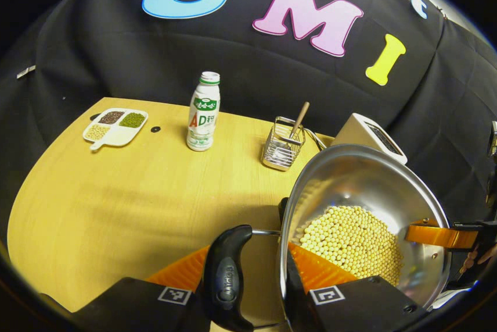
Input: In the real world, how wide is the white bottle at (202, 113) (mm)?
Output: 60 millimeters
